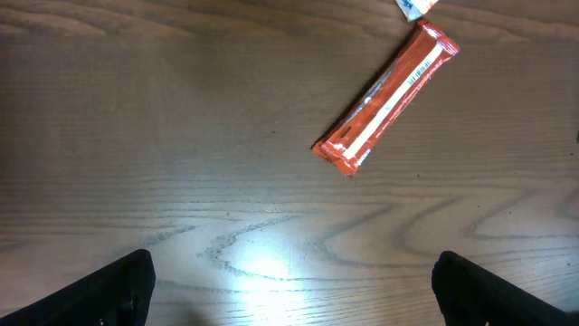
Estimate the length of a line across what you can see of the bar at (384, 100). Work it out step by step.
Physical span ≈ 17.2 cm
Edge pixels: (332, 162), (443, 32)
Apparent span = sqrt((443 - 332)^2 + (162 - 32)^2) = 171 px
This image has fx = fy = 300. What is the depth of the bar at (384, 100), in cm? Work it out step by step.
Depth = focal length * physical span / apparent span = 300 * 17.2 / 171 = 30.2 cm
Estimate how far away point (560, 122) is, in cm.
37.3
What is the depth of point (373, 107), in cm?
29.4
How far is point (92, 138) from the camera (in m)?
0.261
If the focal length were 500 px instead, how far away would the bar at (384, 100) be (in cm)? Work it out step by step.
Depth = focal length * physical span / apparent span = 500 * 17.2 / 171 = 50.3 cm
